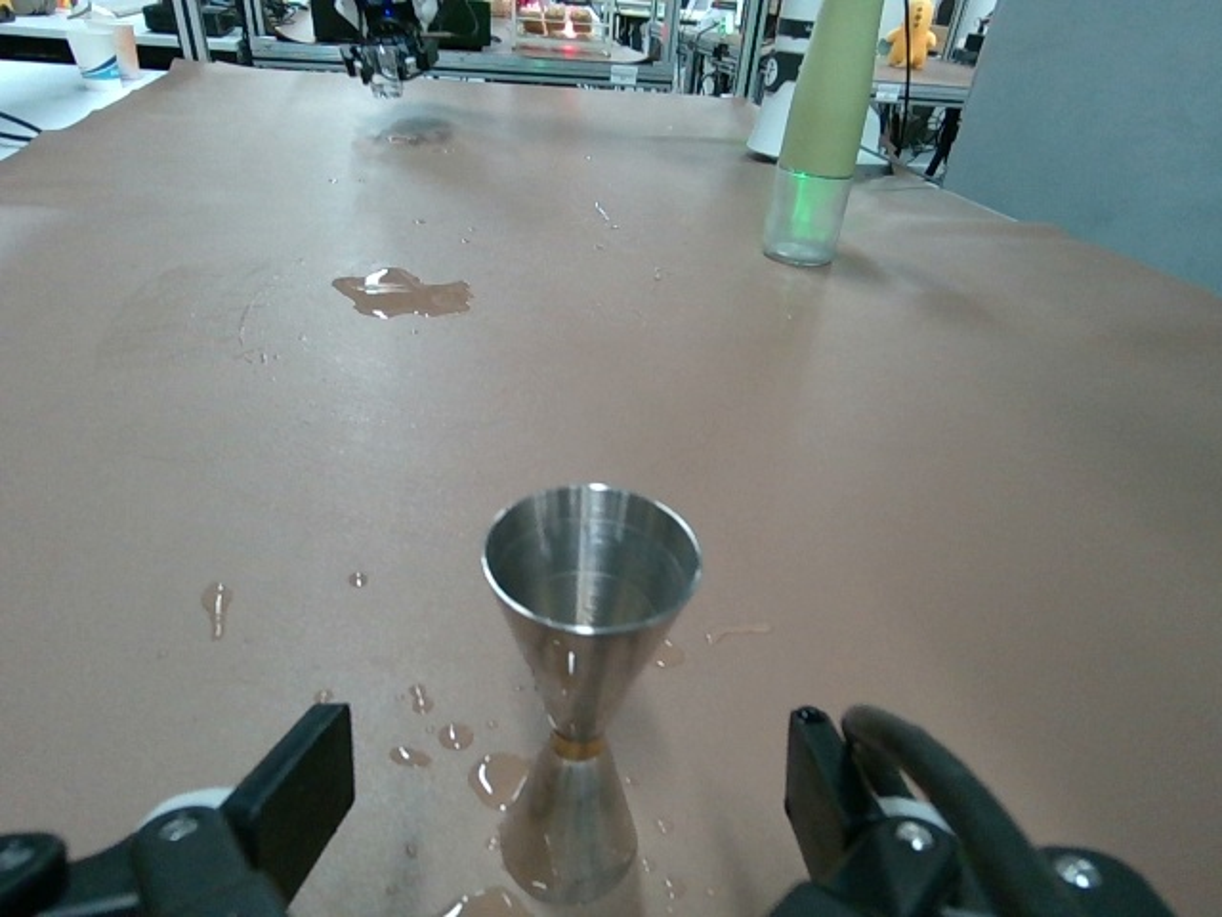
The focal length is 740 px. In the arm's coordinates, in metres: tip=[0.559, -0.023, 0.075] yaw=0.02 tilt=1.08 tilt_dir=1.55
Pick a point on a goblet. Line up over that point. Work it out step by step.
Goblet: pixel (592, 568)
Spot straight below the gripper: (570, 746)
Error right in the image ≈ 0.004 m
Error up in the image ≈ 0.035 m
Image right, in the arm's axes = (cos(yaw), sin(yaw)) = (cos(0.02), sin(0.02)) = (1.000, 0.020)
Image up, in the arm's axes = (-sin(yaw), cos(yaw)) = (-0.020, 1.000)
Move = error right * image right + error up * image up = 0.004 * (1.000, 0.020) + 0.035 * (-0.020, 1.000) = (0.003, 0.035) m
Target = tip + move = (0.559, -0.023) + (0.003, 0.035) = (0.562, 0.012) m
Distance to move = sqrt(0.003^2 + 0.035^2) = 0.035 m
Lined up to begin with (within 0.02 m)? 0.035 >= 0.02, so no
